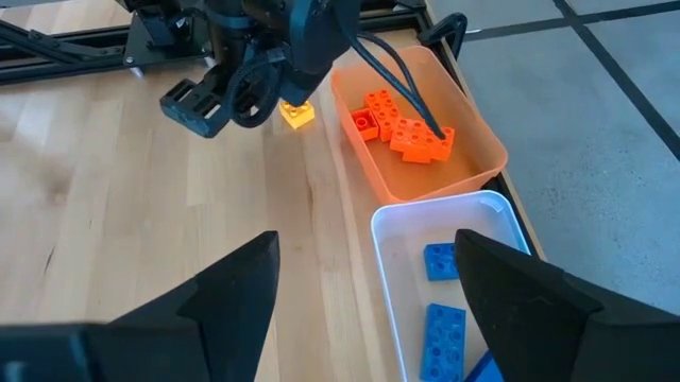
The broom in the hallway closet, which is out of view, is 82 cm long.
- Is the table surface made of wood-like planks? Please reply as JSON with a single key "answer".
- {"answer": "yes"}
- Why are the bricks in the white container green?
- The bricks in the white container are actually blue, not green.
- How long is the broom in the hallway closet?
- The broom in the hallway closet is 82 cm long.
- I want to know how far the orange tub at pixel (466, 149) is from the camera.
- Approximately 15.3 inches
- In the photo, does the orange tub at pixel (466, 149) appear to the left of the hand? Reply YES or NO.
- NO
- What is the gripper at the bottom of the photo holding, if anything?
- Nothing visible
